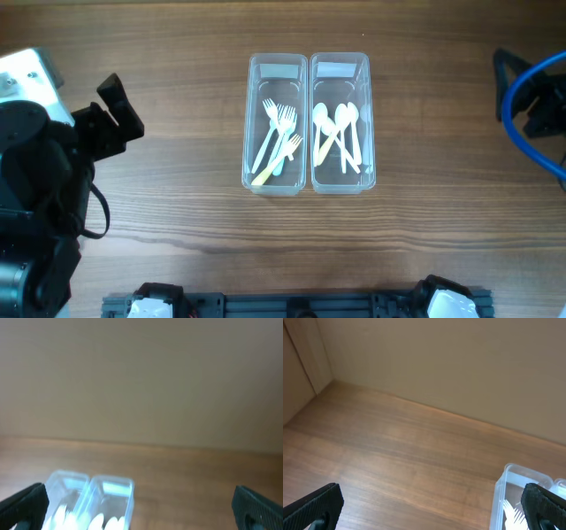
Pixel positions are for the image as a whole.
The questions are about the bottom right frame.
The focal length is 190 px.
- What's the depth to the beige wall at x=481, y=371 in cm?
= 58.5
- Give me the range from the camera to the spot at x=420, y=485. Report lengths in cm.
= 55.9
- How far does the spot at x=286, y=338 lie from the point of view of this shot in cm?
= 57.8
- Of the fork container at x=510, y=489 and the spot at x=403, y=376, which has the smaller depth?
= fork container at x=510, y=489
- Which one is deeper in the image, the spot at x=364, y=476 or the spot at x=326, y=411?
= spot at x=326, y=411
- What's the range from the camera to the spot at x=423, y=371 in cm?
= 65.7
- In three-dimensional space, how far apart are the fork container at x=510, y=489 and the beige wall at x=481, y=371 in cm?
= 37.3
